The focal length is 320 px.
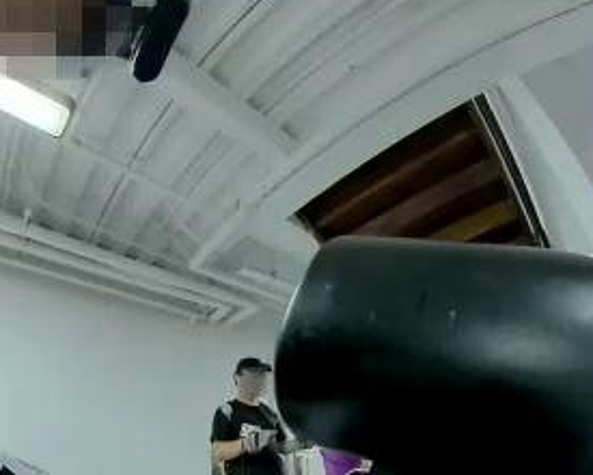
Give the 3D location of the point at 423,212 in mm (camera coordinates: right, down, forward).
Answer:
(740, -175, 1901)

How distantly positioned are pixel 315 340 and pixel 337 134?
5.521ft

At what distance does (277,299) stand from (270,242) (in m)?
0.764

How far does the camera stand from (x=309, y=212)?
233.0 centimetres

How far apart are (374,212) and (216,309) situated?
1605mm

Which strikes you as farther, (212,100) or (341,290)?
(212,100)

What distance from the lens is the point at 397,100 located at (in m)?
1.501

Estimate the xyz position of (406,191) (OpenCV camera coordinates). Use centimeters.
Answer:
(64.7, -30.4, 197.1)

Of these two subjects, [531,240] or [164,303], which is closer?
[531,240]

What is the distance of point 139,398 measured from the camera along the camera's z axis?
2.258 metres

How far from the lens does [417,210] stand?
6.337 feet

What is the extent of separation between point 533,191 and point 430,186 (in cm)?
74.9

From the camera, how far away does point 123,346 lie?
242.5 cm

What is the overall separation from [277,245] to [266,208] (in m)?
0.367

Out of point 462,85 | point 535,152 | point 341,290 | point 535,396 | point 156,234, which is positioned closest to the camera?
point 535,396

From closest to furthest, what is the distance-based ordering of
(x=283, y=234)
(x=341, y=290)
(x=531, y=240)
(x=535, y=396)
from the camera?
1. (x=535, y=396)
2. (x=341, y=290)
3. (x=531, y=240)
4. (x=283, y=234)

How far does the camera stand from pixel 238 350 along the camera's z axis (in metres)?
2.991

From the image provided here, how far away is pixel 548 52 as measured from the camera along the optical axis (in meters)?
1.180

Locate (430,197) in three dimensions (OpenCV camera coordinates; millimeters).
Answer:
(775, -269, 1897)

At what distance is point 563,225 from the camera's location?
1.181 m

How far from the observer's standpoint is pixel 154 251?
2.704m

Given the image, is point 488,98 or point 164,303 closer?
point 488,98

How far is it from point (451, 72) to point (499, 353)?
5.388 ft
